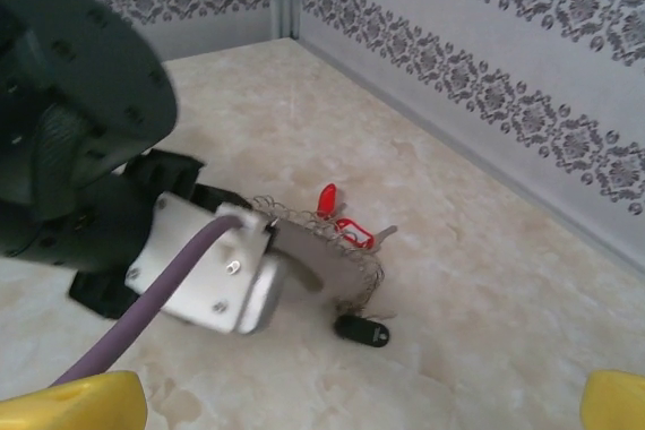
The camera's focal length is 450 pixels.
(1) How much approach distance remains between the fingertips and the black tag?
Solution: 22.7 cm
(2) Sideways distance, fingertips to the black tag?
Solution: 0.5 cm left
